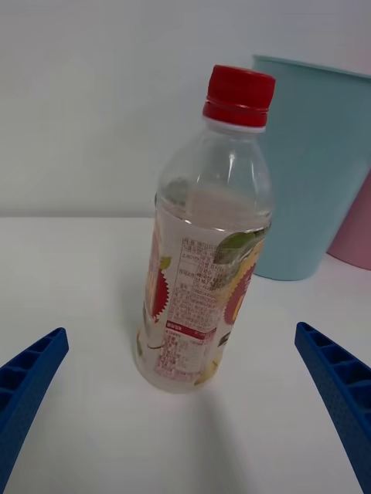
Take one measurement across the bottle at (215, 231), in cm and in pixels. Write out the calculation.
True size: about 6.2 cm
Endpoints: (154, 224), (264, 238)
Size in the image = sqrt((264 - 154)^2 + (238 - 224)^2) = 111 px
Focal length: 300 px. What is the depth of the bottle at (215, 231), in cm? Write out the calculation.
Depth = focal length * true size / size in the image = 300 * 6.2 / 111 = 16.8 cm
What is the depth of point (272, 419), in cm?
21.1
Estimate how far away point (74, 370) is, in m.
0.220
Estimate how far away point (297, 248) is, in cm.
33.9
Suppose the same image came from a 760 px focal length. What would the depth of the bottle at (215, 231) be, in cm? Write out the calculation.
Depth = focal length * true size / size in the image = 760 * 6.2 / 111 = 42.5 cm
